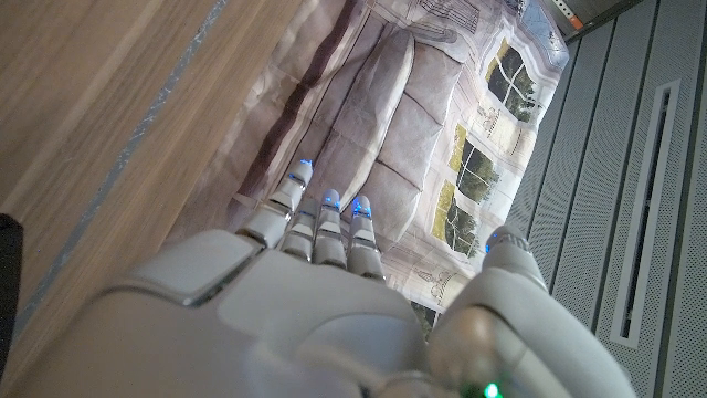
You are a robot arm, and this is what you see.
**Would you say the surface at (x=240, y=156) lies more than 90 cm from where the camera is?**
No.

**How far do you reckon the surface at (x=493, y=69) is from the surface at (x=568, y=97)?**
About 125.7 cm.

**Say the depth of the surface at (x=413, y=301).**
About 68.2 cm.

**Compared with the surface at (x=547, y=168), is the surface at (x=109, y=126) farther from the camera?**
No.

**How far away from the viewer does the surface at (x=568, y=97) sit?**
About 160.1 cm.

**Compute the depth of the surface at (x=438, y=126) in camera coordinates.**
About 66.2 cm.

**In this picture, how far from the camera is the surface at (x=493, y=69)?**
About 79.7 cm.

